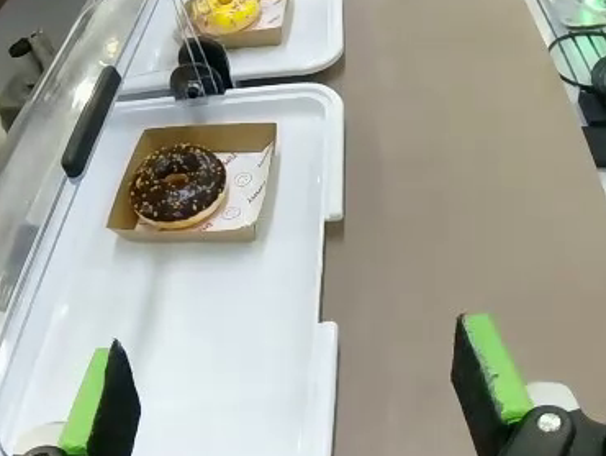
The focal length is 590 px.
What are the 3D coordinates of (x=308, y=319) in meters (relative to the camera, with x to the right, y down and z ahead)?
(0.005, 0.071, 0.459)

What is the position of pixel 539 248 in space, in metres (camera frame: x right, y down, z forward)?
(0.201, 0.020, 0.478)

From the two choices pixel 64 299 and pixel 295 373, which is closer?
pixel 295 373

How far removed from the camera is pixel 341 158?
1.767 ft

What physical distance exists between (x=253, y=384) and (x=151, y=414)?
8.1 centimetres

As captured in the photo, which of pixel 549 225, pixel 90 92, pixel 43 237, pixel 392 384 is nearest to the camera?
pixel 43 237

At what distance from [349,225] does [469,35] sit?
1.017ft

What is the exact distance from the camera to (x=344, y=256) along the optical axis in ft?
1.643

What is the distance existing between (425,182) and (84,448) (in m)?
0.473

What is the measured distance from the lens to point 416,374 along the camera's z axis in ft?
1.405

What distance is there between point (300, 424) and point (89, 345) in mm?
192

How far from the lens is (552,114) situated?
0.567m

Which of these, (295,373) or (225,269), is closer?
(295,373)

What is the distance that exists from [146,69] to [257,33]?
5.58 inches

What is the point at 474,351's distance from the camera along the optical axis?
12.2 centimetres

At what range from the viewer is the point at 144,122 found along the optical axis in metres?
0.612

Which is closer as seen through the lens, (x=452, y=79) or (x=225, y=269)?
(x=225, y=269)

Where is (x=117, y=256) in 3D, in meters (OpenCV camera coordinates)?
(-0.169, 0.028, 0.525)

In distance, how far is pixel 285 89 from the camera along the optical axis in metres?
0.606

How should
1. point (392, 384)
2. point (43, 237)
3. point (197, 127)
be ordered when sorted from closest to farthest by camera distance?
point (43, 237), point (392, 384), point (197, 127)

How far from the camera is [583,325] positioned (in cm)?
42.8

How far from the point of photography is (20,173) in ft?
1.159

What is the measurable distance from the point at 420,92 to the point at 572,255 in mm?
245
